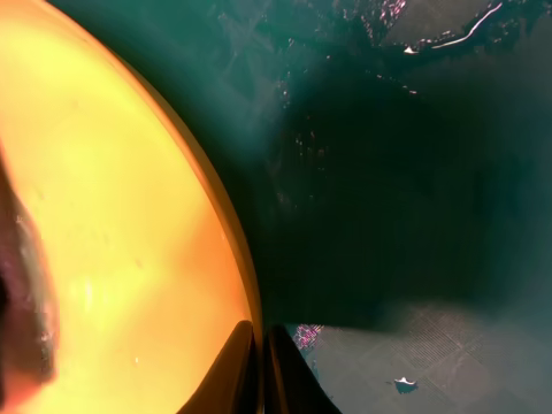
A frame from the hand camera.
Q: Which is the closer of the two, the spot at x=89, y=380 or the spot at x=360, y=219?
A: The spot at x=360, y=219
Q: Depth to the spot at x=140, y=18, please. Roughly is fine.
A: Approx. 9 centimetres
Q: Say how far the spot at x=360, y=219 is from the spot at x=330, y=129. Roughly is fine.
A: Approx. 2 centimetres
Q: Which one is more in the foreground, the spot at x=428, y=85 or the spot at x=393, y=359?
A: The spot at x=428, y=85
